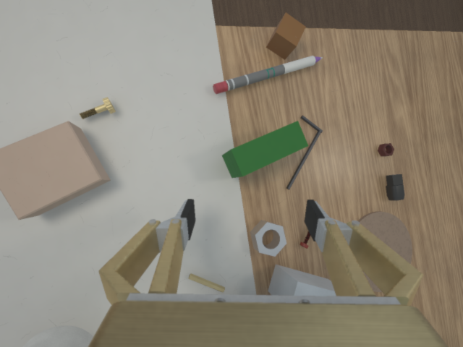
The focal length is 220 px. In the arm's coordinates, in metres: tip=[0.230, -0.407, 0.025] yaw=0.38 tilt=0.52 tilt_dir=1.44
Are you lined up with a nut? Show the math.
Nut: at (274, 243)
Spot straight below the gripper: (230, 204)
Gap right in the image ≈ 0.048 m
Gap up in the image ≈ -0.043 m
Image right, in the arm's axes = (cos(yaw), sin(yaw)) = (cos(0.38), sin(0.38)) = (0.929, 0.371)
Image up, in the arm's axes = (-sin(yaw), cos(yaw)) = (-0.371, 0.929)
Move = gap right * image right + gap up * image up = 0.048 * (0.929, 0.371) + (-0.043) * (-0.371, 0.929) = (0.061, -0.022) m
New position = tip + move = (0.230, -0.407) + (0.061, -0.022) = (0.291, -0.429) m
Length of the move = sqrt(0.061^2 + (-0.022)^2) = 0.065 m
Lined up (within 0.02 m)? 0.065 >= 0.02, so no
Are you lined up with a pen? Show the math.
Pen: at (264, 74)
Spot straight below the gripper: (230, 204)
Gap right in the image ≈ 0.035 m
Gap up in the image ≈ 0.142 m
Image right, in the arm's axes = (cos(yaw), sin(yaw)) = (cos(0.38), sin(0.38)) = (0.929, 0.371)
Image up, in the arm's axes = (-sin(yaw), cos(yaw)) = (-0.371, 0.929)
Move = gap right * image right + gap up * image up = 0.035 * (0.929, 0.371) + 0.142 * (-0.371, 0.929) = (-0.020, 0.145) m
New position = tip + move = (0.230, -0.407) + (-0.020, 0.145) = (0.210, -0.262) m
Length of the move = sqrt((-0.020)^2 + 0.145^2) = 0.146 m
Lined up (within 0.02 m)? 0.146 >= 0.02, so no
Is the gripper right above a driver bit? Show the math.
Driver bit: at (206, 283)
Spot straight below the gripper: (230, 204)
Gap right in the image ≈ -0.026 m
Gap up in the image ≈ -0.078 m
Image right, in the arm's axes = (cos(yaw), sin(yaw)) = (cos(0.38), sin(0.38)) = (0.929, 0.371)
Image up, in the arm's axes = (-sin(yaw), cos(yaw)) = (-0.371, 0.929)
Move = gap right * image right + gap up * image up = -0.026 * (0.929, 0.371) + (-0.078) * (-0.371, 0.929) = (0.005, -0.082) m
New position = tip + move = (0.230, -0.407) + (0.005, -0.082) = (0.235, -0.489) m
Length of the move = sqrt(0.005^2 + (-0.082)^2) = 0.082 m
Lined up (within 0.02 m)? 0.082 >= 0.02, so no
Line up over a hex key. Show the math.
Hex key: at (307, 152)
Spot straight below the gripper: (230, 204)
Gap right in the image ≈ 0.094 m
Gap up in the image ≈ 0.059 m
Image right, in the arm's axes = (cos(yaw), sin(yaw)) = (cos(0.38), sin(0.38)) = (0.929, 0.371)
Image up, in the arm's axes = (-sin(yaw), cos(yaw)) = (-0.371, 0.929)
Move = gap right * image right + gap up * image up = 0.094 * (0.929, 0.371) + 0.059 * (-0.371, 0.929) = (0.065, 0.090) m
New position = tip + move = (0.230, -0.407) + (0.065, 0.090) = (0.295, -0.317) m
Length of the move = sqrt(0.065^2 + 0.090^2) = 0.111 m
Lined up to begin with (within 0.02 m)? 0.111 >= 0.02, so no
